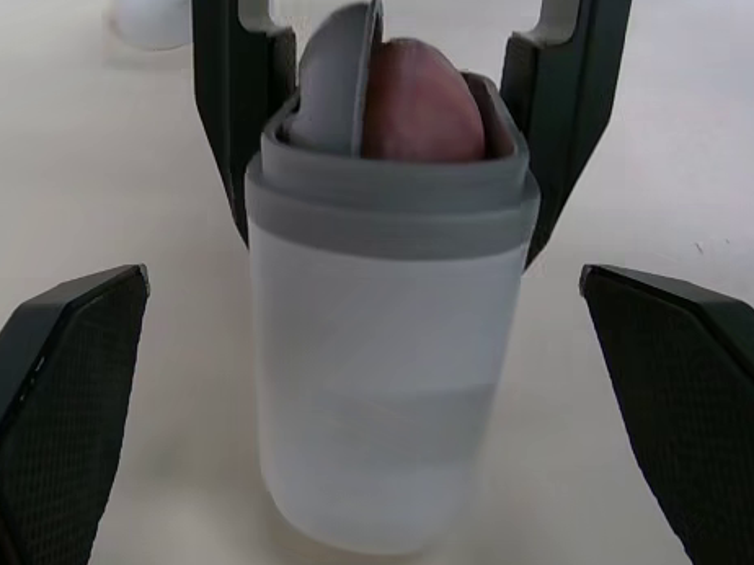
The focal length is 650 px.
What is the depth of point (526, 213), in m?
0.094
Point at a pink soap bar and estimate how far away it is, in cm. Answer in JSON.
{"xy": [421, 116], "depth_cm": 9.2}
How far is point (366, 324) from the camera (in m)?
0.094
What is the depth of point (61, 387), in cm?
6.9
